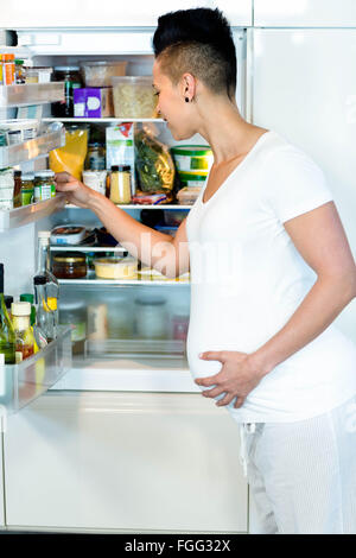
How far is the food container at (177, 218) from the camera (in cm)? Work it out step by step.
Endpoints: (164, 214), (187, 214)
Physical span: about 7.5 cm
Span in pixels = 187 - 164 = 23 px
Focal length: about 790 px
Depth = focal length * physical span / span in pixels = 790 * 7.5 / 23 = 257.6 cm
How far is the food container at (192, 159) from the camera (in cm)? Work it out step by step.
Endpoints: (173, 159), (213, 159)
Physical span: about 12.4 cm
Span in pixels = 213 - 173 = 40 px
Depth = focal length * physical span / span in pixels = 790 * 12.4 / 40 = 244.9 cm
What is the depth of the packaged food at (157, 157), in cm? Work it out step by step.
Endpoints: (145, 128), (146, 193)
Physical span: about 20.7 cm
Span in pixels = sqrt((146 - 145)^2 + (193 - 128)^2) = 65 px
Depth = focal length * physical span / span in pixels = 790 * 20.7 / 65 = 251.6 cm
